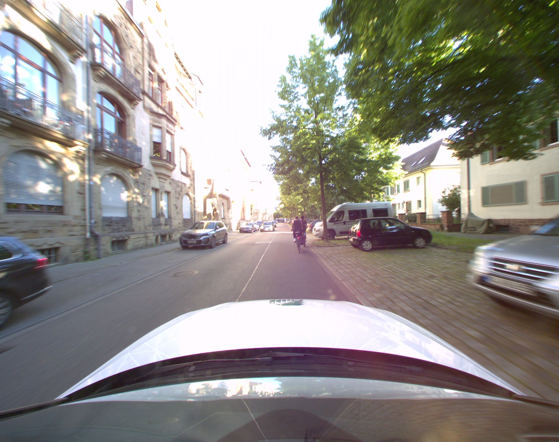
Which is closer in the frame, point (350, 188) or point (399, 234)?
point (399, 234)

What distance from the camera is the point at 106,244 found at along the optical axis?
943cm

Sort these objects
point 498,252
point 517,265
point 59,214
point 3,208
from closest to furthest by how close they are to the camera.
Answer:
point 517,265 → point 498,252 → point 3,208 → point 59,214

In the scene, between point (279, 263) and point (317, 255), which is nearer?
point (279, 263)

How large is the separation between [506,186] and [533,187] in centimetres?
532

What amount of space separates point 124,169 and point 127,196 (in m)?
1.42

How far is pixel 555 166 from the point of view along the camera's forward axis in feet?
33.9

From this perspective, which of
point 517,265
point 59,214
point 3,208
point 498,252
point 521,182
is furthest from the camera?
point 521,182

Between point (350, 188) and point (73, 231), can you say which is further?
point (350, 188)

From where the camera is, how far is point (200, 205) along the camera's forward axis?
20.3m

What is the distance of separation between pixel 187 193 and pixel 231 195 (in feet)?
43.7

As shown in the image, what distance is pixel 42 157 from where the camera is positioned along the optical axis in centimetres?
730

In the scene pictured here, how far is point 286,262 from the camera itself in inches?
292

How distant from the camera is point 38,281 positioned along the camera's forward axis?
3.64m

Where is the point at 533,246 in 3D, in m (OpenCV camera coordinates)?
(3.18, 0.34, 2.67)

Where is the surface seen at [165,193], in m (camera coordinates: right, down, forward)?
(-8.39, -1.87, 14.89)

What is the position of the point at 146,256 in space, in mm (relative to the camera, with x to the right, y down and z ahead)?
(-6129, 1607, 9391)

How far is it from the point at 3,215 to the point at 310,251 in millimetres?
10203

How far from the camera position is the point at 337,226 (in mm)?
14020

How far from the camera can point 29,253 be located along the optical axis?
12.0ft

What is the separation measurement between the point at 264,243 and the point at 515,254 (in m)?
11.2

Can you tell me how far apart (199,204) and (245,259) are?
14.1 meters

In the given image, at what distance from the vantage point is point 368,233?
915cm
